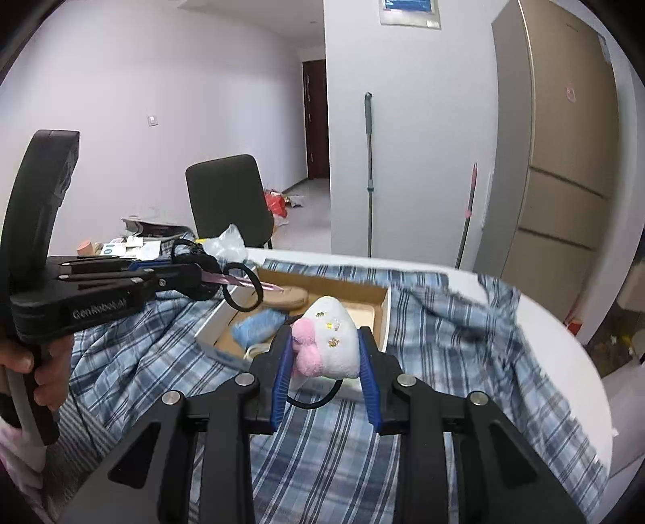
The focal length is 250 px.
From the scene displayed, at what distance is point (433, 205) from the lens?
4.152 feet

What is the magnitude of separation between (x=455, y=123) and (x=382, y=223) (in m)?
0.742

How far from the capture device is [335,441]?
0.220 meters

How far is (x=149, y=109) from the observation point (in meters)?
1.199

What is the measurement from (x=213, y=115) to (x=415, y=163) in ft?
6.190

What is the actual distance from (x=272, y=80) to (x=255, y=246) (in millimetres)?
2649

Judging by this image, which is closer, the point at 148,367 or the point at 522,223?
the point at 148,367

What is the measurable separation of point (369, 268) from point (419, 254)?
42.62 inches

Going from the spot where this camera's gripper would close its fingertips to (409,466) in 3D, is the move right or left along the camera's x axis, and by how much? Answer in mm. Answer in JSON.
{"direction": "right", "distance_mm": 20}

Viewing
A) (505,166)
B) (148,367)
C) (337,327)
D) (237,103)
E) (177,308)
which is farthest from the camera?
(237,103)

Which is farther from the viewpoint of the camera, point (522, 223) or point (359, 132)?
point (359, 132)

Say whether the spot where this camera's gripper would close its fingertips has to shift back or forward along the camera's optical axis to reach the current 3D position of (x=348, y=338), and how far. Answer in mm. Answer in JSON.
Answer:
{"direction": "back", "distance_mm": 20}

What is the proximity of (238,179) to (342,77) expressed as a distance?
80.4 cm

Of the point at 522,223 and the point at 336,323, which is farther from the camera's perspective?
the point at 522,223

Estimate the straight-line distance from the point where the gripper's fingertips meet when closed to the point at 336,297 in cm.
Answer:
28.6

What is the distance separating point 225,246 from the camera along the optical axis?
511mm

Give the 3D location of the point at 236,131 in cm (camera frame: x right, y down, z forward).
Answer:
(-90.2, -145.5, 221.7)

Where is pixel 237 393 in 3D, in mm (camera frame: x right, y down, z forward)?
(-27, 40, 69)

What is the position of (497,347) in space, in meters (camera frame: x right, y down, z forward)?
(0.228, 0.101, 0.249)

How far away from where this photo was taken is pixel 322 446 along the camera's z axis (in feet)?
0.707

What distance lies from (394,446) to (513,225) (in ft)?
3.257

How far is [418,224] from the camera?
4.439 ft

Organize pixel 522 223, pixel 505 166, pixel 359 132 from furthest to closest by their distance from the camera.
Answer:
pixel 359 132, pixel 505 166, pixel 522 223

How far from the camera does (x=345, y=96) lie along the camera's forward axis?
1107mm

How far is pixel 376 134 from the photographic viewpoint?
117.5 cm

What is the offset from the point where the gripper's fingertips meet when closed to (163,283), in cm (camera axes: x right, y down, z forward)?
(-10.9, -2.7, 1.4)

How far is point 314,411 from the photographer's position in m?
0.252
